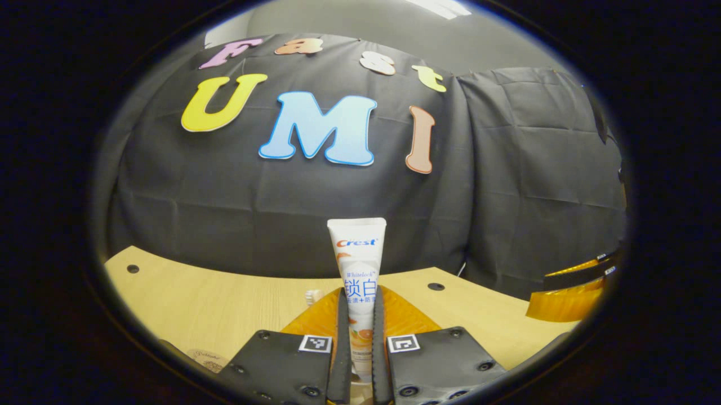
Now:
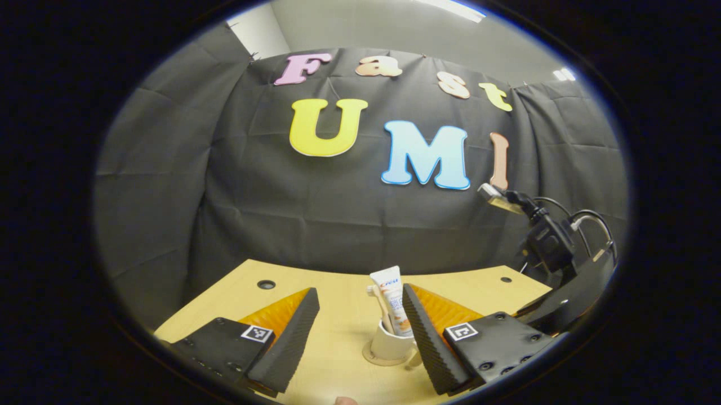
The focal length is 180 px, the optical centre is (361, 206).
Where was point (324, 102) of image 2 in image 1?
[227, 79]
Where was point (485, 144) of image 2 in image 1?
[402, 117]
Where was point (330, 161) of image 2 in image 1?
[212, 137]
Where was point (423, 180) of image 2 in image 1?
[310, 153]
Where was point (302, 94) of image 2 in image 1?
[214, 74]
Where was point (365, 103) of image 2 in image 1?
[264, 77]
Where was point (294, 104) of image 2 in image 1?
[200, 84]
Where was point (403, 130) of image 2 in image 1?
[296, 100]
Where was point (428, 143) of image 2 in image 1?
[323, 112]
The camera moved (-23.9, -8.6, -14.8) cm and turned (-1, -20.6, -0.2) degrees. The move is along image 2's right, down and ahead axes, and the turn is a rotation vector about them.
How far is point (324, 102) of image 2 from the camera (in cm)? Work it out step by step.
Match in image 1: (227, 79)
Lens distortion: too large to triangulate
Depth by eye ≈ 72.6 cm
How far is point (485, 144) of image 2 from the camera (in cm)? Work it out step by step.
Match in image 1: (402, 117)
Lens distortion: too large to triangulate
Depth by eye ≈ 76.6 cm
